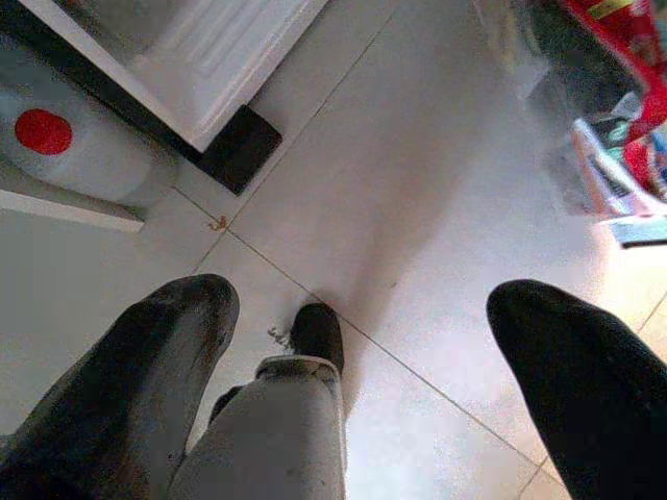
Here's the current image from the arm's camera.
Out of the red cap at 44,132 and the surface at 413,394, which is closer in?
the red cap at 44,132

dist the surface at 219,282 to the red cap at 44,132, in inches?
15.9 in

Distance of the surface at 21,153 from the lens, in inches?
16.1 in

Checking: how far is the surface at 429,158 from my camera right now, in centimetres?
61.8 cm

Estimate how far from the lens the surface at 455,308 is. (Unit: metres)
0.611 m

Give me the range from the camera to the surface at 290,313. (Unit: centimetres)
62.2 cm

